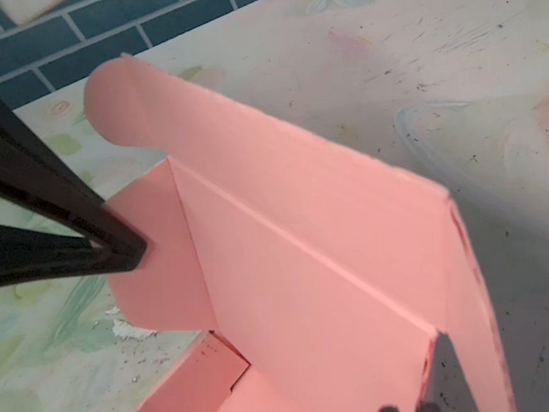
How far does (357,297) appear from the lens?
0.407 feet

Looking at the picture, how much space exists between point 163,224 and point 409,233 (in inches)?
5.54

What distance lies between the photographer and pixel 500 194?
0.952ft

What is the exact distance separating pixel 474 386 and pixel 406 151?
0.890 feet

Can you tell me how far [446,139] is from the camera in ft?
1.113

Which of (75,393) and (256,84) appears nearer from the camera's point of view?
(75,393)

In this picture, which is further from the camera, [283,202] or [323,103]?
[323,103]

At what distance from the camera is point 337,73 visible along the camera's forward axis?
44.1cm

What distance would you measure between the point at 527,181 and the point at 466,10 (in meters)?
0.248

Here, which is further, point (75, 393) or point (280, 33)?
point (280, 33)

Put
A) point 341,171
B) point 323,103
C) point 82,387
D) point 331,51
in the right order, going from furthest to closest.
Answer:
1. point 331,51
2. point 323,103
3. point 82,387
4. point 341,171

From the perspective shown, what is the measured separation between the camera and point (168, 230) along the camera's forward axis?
0.697 ft

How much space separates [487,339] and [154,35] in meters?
0.640

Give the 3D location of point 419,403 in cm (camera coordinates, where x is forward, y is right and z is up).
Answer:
(10.1, 3.6, -4.6)

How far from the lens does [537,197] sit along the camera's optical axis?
0.907 feet

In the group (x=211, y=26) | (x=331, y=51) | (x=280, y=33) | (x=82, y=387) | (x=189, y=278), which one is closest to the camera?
(x=189, y=278)

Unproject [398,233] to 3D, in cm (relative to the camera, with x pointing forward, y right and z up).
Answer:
(9.5, 2.9, -0.6)

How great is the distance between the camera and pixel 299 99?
43.4 centimetres

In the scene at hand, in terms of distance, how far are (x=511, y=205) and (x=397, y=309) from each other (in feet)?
0.733

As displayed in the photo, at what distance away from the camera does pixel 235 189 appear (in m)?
0.152

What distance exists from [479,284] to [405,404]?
0.212 ft

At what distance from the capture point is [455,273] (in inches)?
3.27

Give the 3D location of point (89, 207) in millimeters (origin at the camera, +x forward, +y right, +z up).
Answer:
(200, -69, 0)
